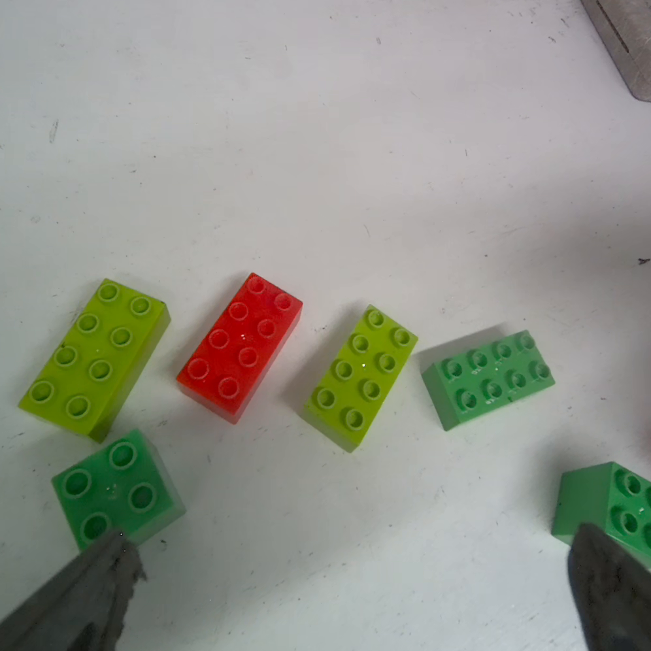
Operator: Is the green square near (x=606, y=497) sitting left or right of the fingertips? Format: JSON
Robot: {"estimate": "right"}
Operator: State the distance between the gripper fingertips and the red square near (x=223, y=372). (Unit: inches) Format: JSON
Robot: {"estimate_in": 5.1}
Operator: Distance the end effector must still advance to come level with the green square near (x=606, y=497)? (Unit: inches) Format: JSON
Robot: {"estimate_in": 3.1}
